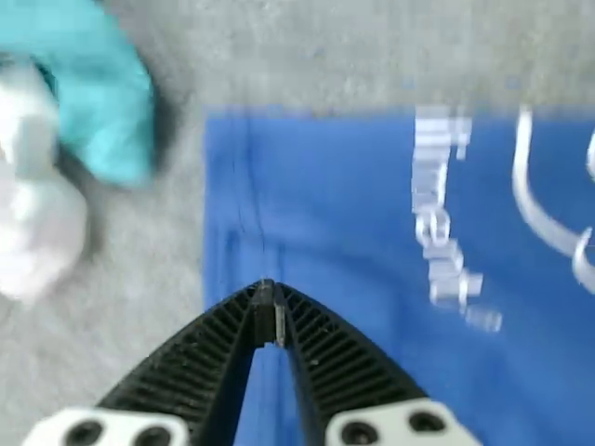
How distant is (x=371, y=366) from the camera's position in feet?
0.298

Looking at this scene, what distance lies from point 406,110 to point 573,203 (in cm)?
7.0

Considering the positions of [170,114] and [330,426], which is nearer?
[330,426]

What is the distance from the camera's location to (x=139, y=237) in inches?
6.74

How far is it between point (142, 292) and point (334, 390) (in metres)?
0.115

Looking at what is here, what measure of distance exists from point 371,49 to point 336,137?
34 mm

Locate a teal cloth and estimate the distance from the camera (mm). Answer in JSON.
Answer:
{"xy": [93, 103], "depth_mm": 163}

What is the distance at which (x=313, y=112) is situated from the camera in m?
0.158

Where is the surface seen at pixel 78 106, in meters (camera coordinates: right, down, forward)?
(-0.081, -0.043, 0.163)

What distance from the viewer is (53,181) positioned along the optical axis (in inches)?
6.67

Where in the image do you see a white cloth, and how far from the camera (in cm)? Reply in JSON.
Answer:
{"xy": [33, 224], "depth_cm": 17.3}

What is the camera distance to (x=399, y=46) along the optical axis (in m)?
0.153

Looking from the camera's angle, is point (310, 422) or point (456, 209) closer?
point (310, 422)

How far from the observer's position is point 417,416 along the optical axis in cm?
7.6

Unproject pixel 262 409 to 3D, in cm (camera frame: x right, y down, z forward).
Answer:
(-1.0, 7.7, 17.0)

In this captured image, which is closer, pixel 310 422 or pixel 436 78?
pixel 310 422

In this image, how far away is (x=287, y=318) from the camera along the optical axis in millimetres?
108

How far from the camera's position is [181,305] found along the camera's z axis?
0.576ft

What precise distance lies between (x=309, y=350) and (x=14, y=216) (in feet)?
0.467
